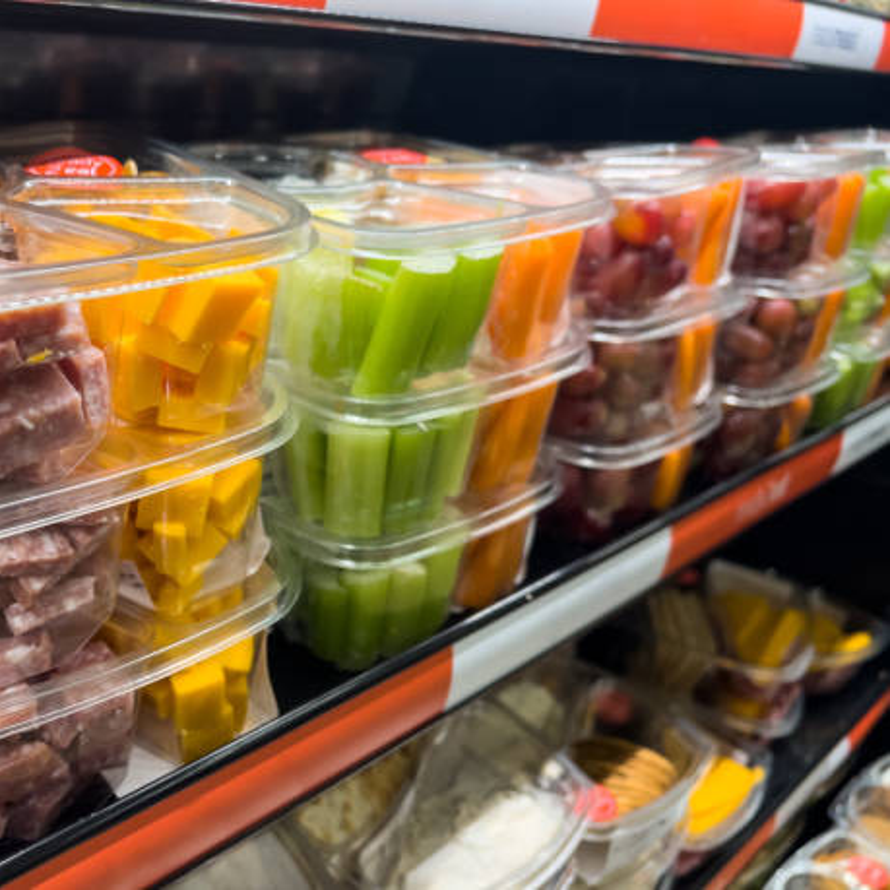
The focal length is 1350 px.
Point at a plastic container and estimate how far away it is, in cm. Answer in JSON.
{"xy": [2, 728], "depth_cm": 43.4}
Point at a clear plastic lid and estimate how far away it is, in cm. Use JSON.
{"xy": [16, 702], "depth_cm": 43.6}
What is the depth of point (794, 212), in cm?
73.0
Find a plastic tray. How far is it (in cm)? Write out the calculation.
Position in the image: (408, 571)
Edge pixels: (295, 613), (555, 493)
Size in pixels = √((555 - 295)² + (613 - 493)²) = 286 px
Physical size ≈ 11.8 cm
Distance = focal length · physical size / size in pixels = 1350 · 11.8 / 286 = 55.7 cm
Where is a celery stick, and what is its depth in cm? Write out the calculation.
Position in the image: (404, 326)
Edge pixels: (371, 394), (437, 258)
Size in pixels = √((437 - 371)² + (394 - 258)²) = 151 px
Physical size ≈ 5.7 cm
Distance = focal length · physical size / size in pixels = 1350 · 5.7 / 151 = 51.0 cm
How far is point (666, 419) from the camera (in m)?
0.689
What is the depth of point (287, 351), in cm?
54.0
